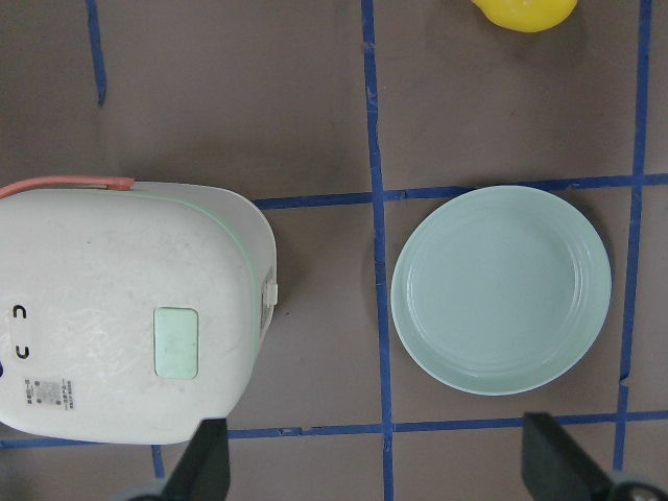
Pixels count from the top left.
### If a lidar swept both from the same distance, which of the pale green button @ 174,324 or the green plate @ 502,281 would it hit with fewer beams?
The pale green button

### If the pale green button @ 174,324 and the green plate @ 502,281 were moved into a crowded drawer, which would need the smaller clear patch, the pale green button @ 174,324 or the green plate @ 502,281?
The pale green button

